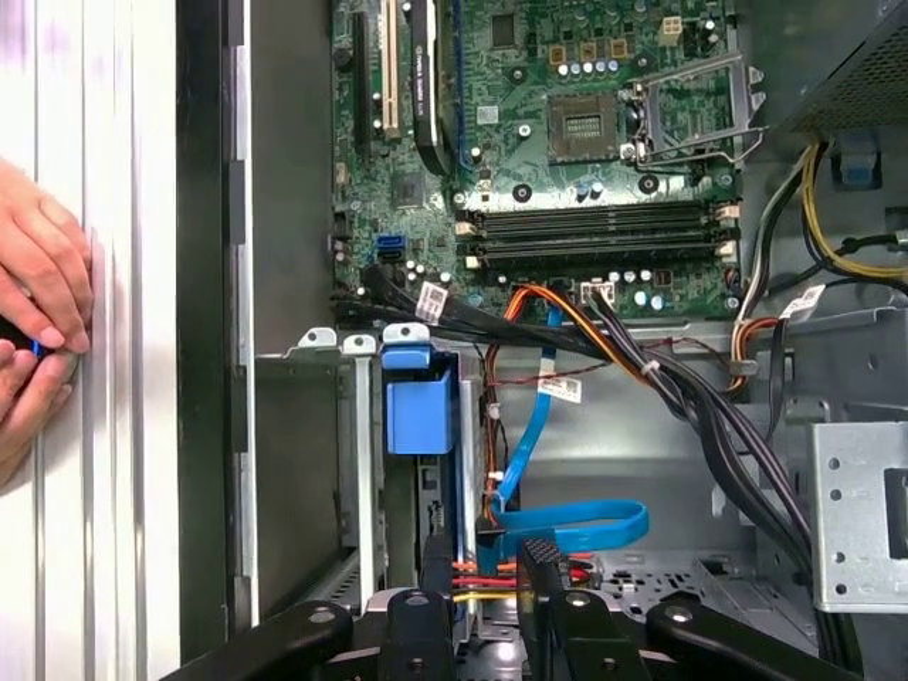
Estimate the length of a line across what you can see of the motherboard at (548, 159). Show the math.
Physical size ~ 24.2 cm
Edge pixels: (335, 159), (741, 159)
Size in the image = 741 - 335 = 406 px
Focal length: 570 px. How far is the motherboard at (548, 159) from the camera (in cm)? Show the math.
Distance from the camera = focal length * physical size / size in the image = 570 * 24.2 / 406 = 34.0 cm
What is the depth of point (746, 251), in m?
0.331
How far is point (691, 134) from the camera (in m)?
0.331
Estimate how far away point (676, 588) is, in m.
0.308
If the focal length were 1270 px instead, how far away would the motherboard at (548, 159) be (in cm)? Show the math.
Distance from the camera = focal length * physical size / size in the image = 1270 * 24.2 / 406 = 75.7 cm
